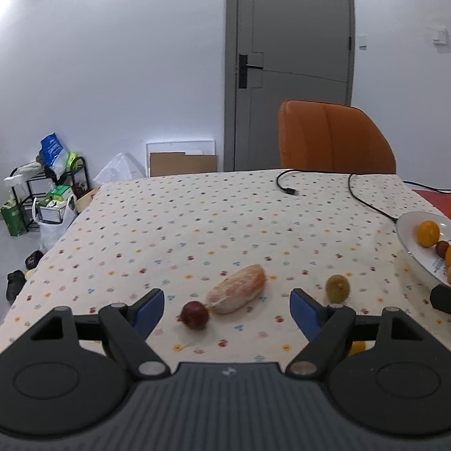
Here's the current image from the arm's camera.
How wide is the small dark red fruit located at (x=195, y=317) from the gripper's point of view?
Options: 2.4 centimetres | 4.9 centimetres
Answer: 2.4 centimetres
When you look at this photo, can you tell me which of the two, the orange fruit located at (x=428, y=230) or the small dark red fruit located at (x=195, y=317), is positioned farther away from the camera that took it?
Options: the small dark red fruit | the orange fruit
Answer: the orange fruit
